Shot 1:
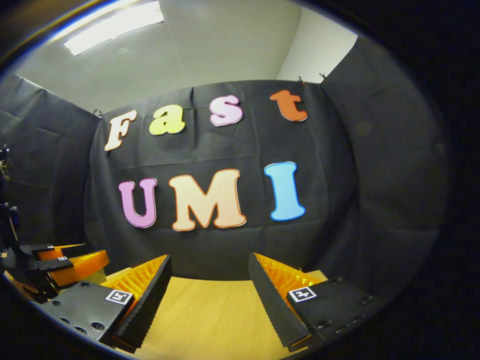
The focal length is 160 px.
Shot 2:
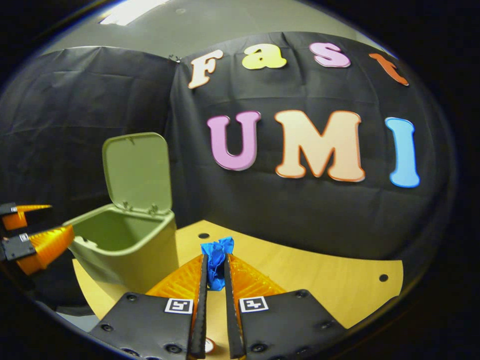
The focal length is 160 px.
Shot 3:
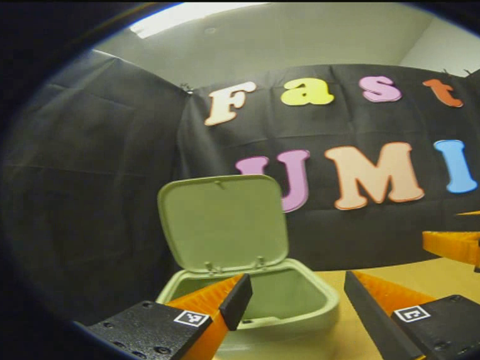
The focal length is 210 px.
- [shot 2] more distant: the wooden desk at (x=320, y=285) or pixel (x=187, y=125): Pixel (x=187, y=125)
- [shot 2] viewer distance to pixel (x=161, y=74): 92 centimetres
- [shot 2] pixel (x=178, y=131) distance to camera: 90 centimetres
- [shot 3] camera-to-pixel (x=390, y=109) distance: 62 centimetres
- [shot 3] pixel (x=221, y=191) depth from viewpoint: 32 centimetres
